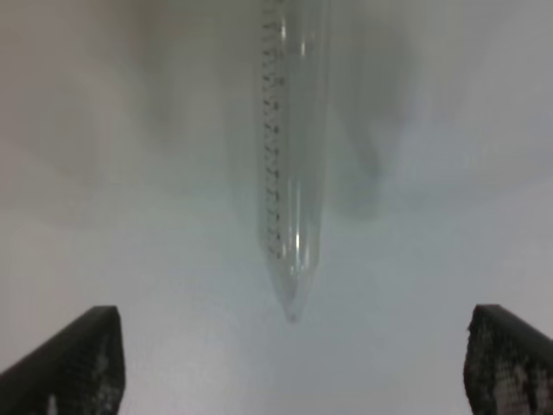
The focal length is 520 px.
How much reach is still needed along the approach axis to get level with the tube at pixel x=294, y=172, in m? about 0.05 meters
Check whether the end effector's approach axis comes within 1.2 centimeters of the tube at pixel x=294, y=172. no
